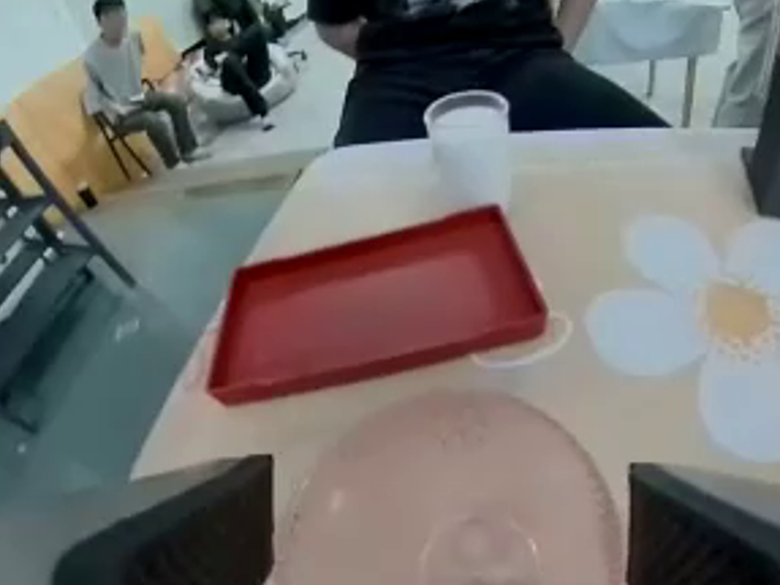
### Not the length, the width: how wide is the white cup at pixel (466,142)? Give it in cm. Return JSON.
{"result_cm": 5}

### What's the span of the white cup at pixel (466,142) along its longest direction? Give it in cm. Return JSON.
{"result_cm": 8}

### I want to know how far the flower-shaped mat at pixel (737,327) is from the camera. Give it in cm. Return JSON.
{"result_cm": 20}

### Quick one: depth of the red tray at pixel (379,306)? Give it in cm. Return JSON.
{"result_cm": 25}

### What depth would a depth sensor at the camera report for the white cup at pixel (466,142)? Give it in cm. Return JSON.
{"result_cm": 25}

